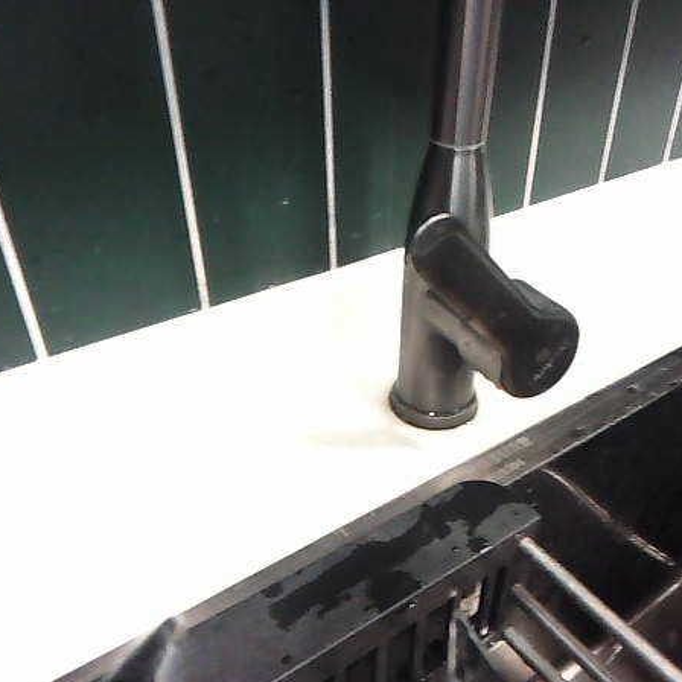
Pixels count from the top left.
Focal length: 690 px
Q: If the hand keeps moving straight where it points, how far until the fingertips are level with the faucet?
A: 6.5 inches.
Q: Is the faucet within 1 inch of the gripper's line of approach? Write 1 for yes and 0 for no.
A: 0
